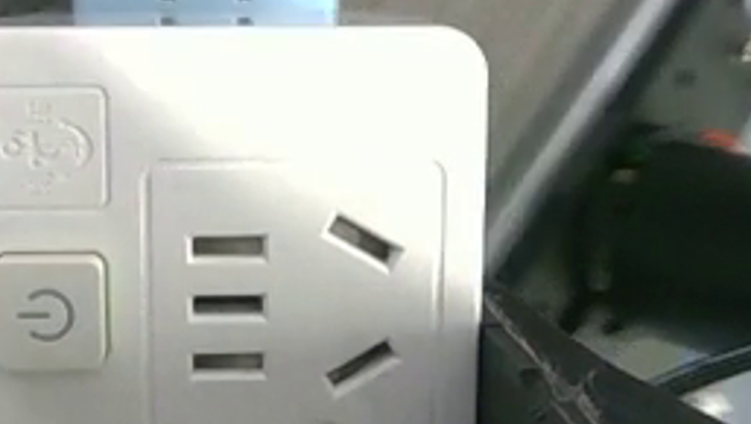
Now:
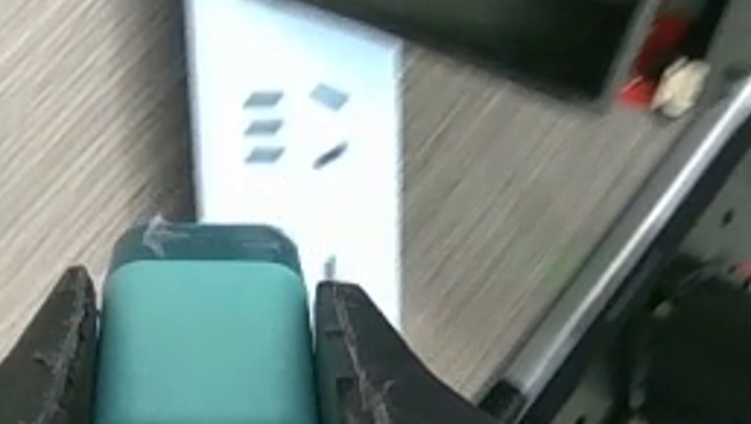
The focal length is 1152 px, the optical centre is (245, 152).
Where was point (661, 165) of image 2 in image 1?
[611, 10]
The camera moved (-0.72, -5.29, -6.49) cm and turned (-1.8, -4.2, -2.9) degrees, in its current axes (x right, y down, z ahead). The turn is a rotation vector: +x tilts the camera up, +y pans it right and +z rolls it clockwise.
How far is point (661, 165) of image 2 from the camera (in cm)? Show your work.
Same point in image 1: (611, 10)
Lens distortion: small
Without the rotation = (611, 10) rotated by (1.8, 4.2, 2.9) degrees = (716, -10)
Disparity in y = -10 - 165 = -175 px
Pixels from centre = -10 - 152 = -162 px
Depth = (focal length * move down - pixels from centre * move ahead) / disparity = (1152 * (-5.29) - (-162) * (-6.49)) / (-175) = (-6094.08 - 1051.38) / (-175) = -7145.46 / (-175) = 40.8 cm
